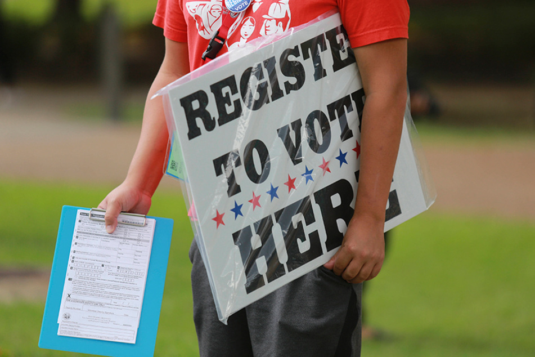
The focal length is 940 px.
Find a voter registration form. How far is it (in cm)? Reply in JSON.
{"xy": [106, 279], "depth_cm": 189.7}
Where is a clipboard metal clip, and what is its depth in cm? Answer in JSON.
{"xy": [121, 217], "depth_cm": 191.5}
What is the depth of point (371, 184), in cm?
182.4
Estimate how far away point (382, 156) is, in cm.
181.8
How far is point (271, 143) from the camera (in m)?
1.81
